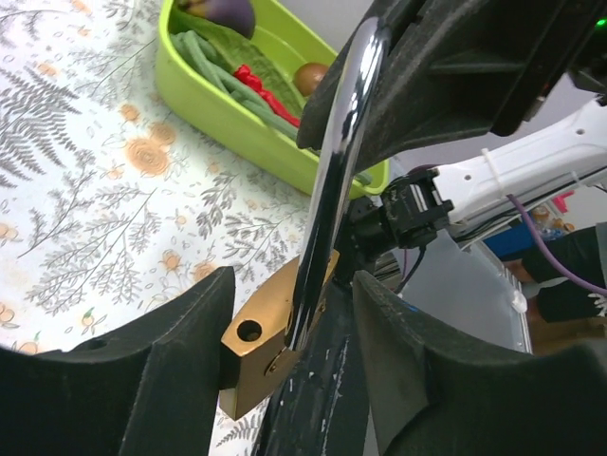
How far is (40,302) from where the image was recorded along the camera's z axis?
0.897 ft

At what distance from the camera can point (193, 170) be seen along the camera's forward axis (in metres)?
0.422

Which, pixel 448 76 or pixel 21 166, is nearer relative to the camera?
pixel 448 76

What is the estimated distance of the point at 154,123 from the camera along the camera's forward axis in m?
0.414

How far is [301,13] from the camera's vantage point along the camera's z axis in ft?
2.088

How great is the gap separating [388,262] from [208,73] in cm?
38.0

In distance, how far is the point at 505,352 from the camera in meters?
0.069

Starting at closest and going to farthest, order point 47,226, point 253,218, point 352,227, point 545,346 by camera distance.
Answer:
point 47,226
point 253,218
point 352,227
point 545,346

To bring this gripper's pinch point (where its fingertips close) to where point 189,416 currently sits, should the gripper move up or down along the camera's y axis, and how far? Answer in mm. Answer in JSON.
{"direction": "down", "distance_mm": 28}

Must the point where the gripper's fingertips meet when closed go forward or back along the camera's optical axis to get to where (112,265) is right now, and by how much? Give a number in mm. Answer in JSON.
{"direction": "forward", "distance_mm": 169}

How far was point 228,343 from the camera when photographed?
0.113 m

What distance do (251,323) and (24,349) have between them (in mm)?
229

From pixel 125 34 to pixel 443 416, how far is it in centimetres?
52.1

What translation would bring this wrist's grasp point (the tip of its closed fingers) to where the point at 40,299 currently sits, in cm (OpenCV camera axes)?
(-18.9, 3.3, 12.5)

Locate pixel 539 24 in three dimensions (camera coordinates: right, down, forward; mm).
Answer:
(75, -64, 114)

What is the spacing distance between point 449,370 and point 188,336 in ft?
0.196

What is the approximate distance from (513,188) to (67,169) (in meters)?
0.468

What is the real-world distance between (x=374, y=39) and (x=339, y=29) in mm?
627

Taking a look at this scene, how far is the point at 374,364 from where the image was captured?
111 mm

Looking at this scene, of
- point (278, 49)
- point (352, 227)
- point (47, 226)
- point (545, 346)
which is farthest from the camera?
point (545, 346)

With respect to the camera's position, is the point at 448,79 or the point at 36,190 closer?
the point at 448,79

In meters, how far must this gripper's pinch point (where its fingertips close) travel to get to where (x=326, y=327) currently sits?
0.319

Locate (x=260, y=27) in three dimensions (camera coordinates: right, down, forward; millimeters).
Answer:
(-56, -321, 581)

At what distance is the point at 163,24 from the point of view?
0.374 metres

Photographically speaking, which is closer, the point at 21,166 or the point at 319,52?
the point at 21,166

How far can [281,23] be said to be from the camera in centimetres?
57.9

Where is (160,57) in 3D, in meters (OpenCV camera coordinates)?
(-0.142, -0.182, 0.387)
